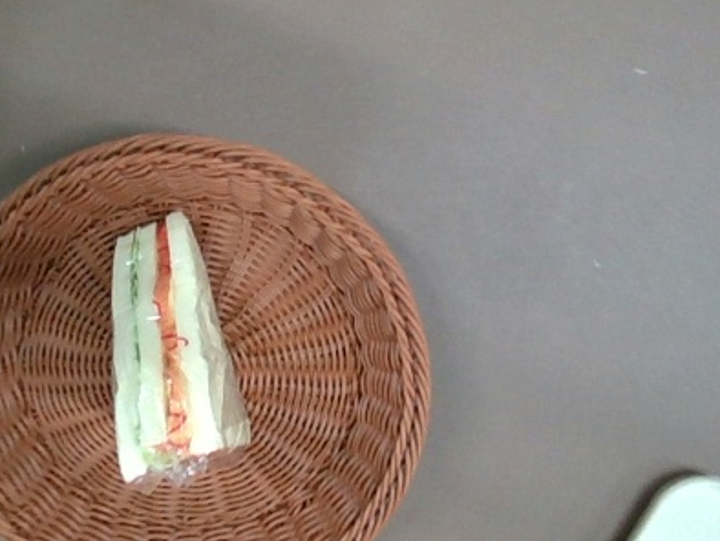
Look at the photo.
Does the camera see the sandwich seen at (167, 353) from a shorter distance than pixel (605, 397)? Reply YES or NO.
YES
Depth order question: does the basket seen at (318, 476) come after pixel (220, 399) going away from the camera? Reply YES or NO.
YES
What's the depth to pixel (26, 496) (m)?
About 0.424 m
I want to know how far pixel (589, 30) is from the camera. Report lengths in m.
About 0.452 m
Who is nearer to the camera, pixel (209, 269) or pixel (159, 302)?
Pixel (159, 302)
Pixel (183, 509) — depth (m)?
About 0.457 m
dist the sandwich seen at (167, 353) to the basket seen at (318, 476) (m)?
About 0.158 m
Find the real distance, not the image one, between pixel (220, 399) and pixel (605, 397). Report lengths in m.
About 0.262 m
